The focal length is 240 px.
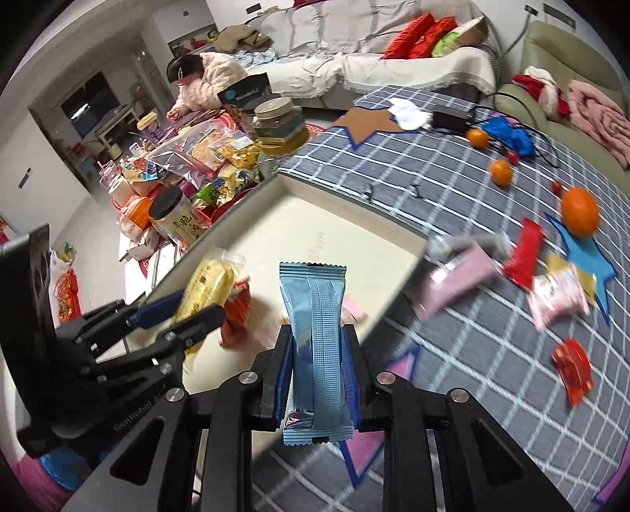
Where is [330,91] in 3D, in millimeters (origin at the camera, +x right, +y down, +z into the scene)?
(74, -1021, 1121)

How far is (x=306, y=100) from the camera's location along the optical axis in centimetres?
130.0

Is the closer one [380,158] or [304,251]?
[304,251]

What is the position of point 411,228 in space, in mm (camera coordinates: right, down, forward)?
(85, -37, 206)

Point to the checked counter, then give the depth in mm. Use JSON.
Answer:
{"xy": [453, 189], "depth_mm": 260}

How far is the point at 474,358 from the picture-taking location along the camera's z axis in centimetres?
16.5

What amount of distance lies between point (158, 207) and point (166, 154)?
0.219 m

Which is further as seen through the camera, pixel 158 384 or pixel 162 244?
pixel 162 244

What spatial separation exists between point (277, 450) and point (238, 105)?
2.929 feet

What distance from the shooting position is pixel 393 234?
0.227 metres

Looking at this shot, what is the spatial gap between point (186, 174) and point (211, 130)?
0.153 metres

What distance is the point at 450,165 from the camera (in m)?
0.283

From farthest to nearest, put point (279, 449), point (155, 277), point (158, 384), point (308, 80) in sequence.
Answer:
point (308, 80)
point (155, 277)
point (279, 449)
point (158, 384)

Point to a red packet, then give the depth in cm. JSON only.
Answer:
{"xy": [236, 315], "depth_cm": 20.0}

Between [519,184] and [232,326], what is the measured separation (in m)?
0.403

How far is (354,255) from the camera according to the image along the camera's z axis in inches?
9.37

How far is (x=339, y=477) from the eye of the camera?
5.49 inches

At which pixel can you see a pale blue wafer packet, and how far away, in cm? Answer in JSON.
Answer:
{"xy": [315, 347], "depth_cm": 10.7}

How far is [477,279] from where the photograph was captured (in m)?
0.183

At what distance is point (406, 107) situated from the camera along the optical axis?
13.96 inches
